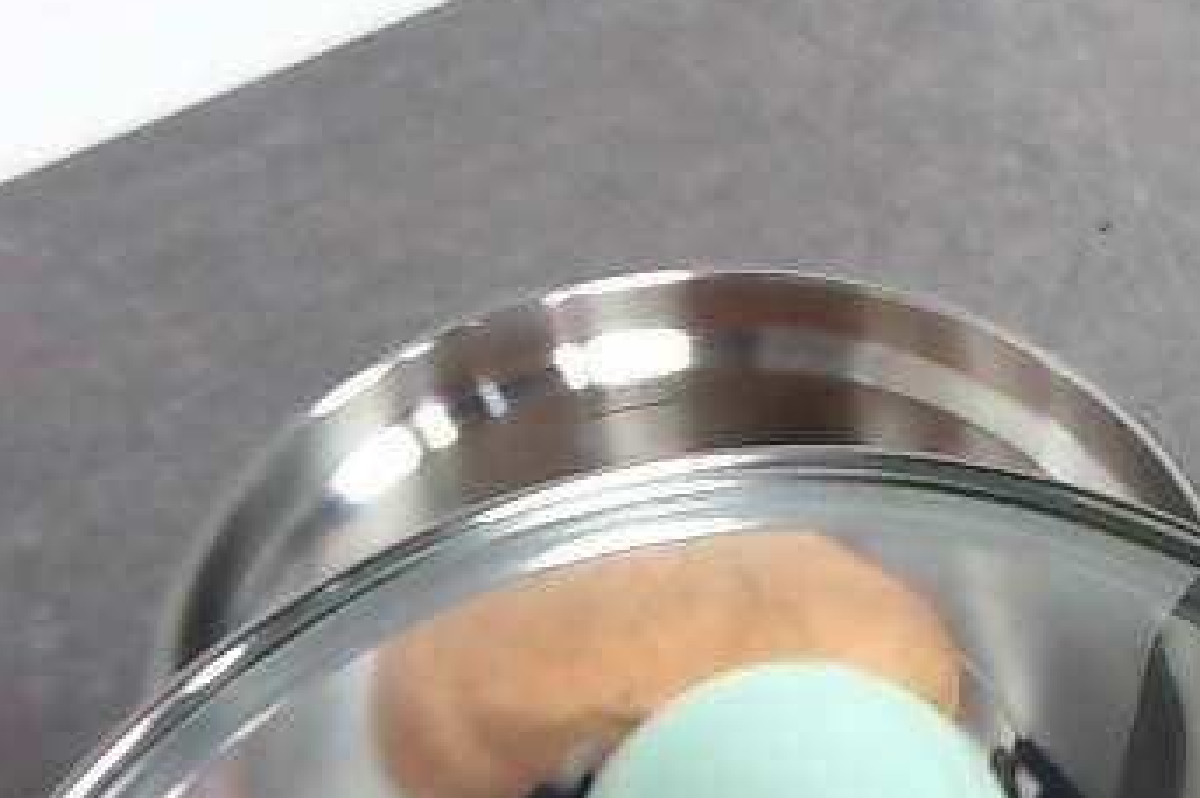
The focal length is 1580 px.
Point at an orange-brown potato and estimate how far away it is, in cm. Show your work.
Location: (572, 652)
Edges: (378, 744), (917, 595)
Apparent size = sqrt((917 - 378)^2 + (744 - 595)^2) = 559 px
Actual size ≈ 6.4 cm
Depth = focal length * actual size / apparent size = 1580 * 6.4 / 559 = 18.1 cm
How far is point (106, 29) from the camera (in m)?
0.563
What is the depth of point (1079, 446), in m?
0.272
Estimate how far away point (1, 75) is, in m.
0.545
